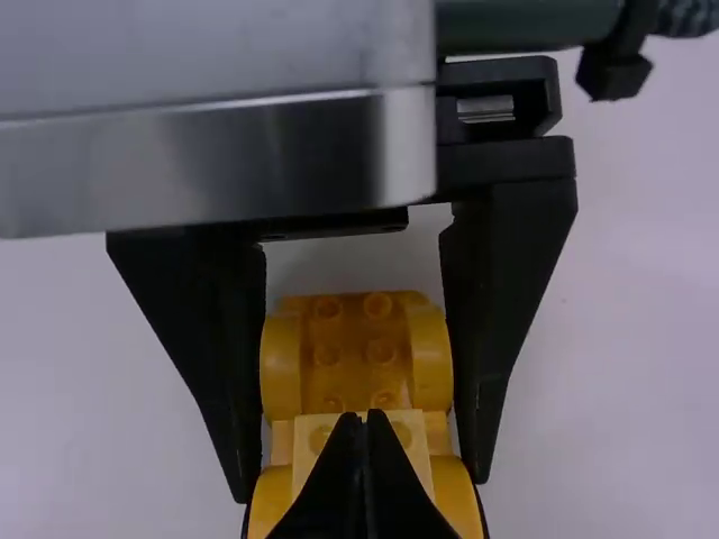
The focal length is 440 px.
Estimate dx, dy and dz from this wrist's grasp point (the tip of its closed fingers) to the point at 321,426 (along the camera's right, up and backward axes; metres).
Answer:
(-0.010, -0.001, -0.009)

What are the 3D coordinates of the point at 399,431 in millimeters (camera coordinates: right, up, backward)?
(9, -37, -102)

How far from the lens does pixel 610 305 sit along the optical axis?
166 mm

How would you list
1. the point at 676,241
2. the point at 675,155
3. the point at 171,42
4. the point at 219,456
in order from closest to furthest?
the point at 171,42
the point at 219,456
the point at 676,241
the point at 675,155

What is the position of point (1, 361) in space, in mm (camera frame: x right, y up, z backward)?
(-132, -32, -160)

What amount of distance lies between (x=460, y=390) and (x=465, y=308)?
25 millimetres

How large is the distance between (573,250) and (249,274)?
131 millimetres

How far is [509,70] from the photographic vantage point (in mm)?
98

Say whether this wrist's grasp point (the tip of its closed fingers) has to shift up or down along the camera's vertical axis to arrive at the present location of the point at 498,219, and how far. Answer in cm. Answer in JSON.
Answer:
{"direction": "up", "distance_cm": 4.7}

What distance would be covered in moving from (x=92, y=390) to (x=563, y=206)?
0.160 m

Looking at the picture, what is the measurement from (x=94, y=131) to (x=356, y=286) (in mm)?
137

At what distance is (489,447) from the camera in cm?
12.0

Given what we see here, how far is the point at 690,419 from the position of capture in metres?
0.144

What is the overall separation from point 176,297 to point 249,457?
5.4cm

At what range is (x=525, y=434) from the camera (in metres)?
0.143

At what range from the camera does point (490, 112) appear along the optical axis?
0.102 metres

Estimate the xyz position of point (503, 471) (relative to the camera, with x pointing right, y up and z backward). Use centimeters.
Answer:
(4.5, -6.2, -13.7)

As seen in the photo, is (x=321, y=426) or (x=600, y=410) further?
(x=600, y=410)

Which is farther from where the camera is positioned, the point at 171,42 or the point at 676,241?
the point at 676,241

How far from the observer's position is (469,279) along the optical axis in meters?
0.109

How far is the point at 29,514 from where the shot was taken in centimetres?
13.3

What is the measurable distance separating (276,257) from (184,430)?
73 millimetres

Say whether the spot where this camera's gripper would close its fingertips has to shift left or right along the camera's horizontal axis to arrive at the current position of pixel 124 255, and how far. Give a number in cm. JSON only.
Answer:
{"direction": "left", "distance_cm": 5.1}

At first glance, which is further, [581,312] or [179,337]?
[581,312]

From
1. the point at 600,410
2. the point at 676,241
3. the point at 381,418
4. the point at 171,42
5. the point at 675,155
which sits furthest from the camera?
the point at 675,155

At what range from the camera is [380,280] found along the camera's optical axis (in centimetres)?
17.5

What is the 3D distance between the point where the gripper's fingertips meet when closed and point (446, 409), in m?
0.034
